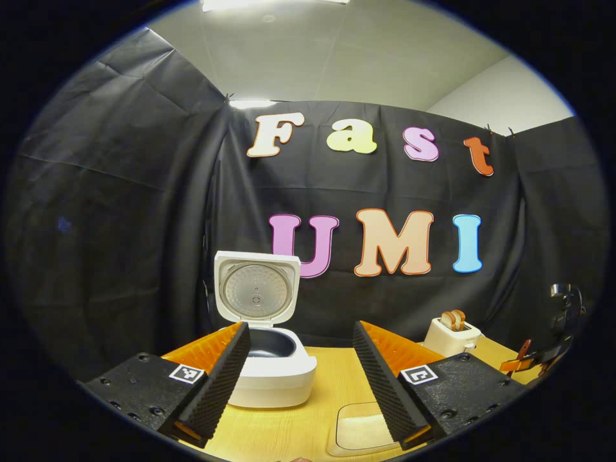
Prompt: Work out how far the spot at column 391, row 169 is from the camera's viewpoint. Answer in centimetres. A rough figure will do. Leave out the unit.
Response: 79

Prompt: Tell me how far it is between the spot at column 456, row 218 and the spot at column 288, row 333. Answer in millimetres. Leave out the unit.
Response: 819

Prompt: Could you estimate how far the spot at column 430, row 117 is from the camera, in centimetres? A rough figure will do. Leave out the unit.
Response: 79

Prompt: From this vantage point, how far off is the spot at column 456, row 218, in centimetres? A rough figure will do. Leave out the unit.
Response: 71

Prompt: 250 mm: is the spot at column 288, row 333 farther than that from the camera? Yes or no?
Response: Yes.

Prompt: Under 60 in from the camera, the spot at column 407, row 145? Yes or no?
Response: Yes.

